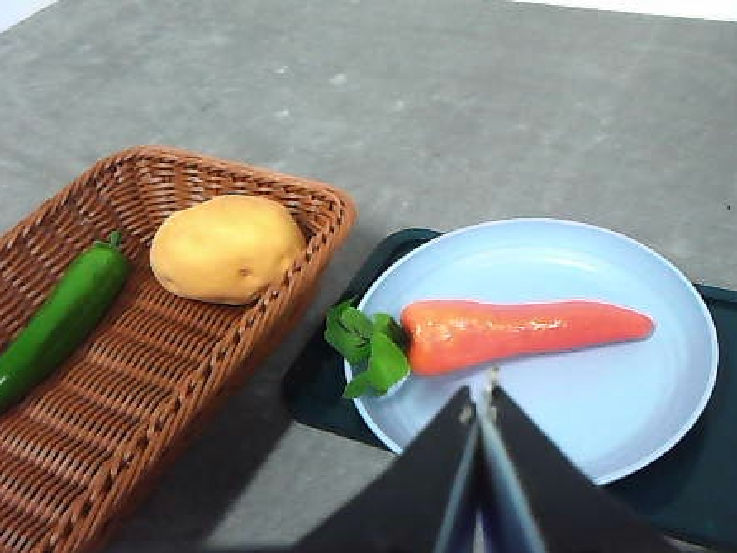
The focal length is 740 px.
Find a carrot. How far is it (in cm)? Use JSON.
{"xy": [524, 332], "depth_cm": 39.9}
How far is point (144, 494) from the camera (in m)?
0.35
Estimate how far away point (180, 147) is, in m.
0.62
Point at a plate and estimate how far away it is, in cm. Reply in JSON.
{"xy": [599, 415], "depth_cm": 38.5}
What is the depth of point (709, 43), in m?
0.69
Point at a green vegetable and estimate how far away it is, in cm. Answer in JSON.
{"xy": [37, 339], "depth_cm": 40.5}
